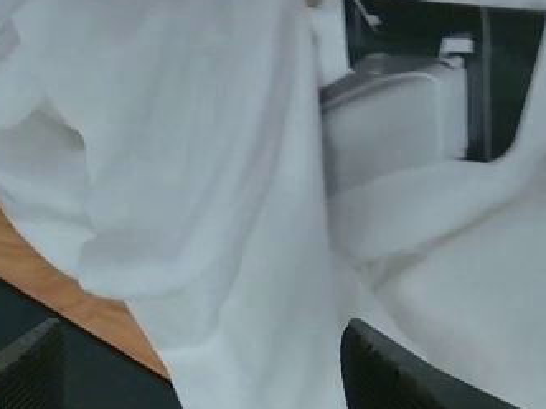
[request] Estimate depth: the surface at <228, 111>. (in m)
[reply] 0.214
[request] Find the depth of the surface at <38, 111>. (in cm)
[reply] 24.3
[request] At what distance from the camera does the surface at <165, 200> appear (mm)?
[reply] 221
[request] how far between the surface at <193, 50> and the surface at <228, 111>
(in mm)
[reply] 23
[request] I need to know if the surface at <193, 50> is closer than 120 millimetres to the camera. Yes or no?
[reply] No.
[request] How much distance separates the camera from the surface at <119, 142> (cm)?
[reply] 23.2
